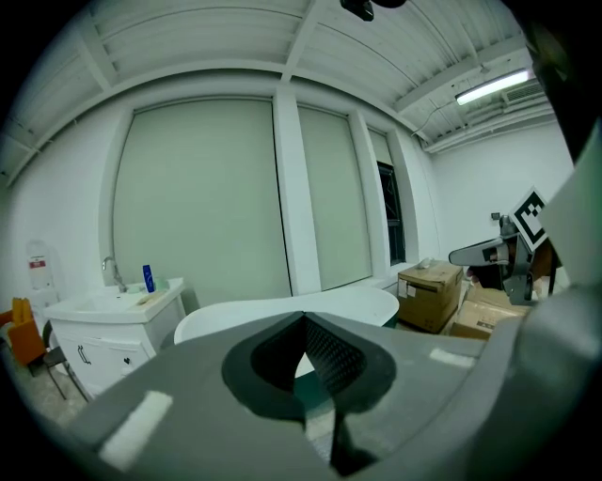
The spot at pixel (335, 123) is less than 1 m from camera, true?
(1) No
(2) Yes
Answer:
1
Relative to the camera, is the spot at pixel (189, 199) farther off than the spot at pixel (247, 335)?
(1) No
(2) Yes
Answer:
2
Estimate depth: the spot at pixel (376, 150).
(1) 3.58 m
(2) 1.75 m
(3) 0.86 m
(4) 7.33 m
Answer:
2
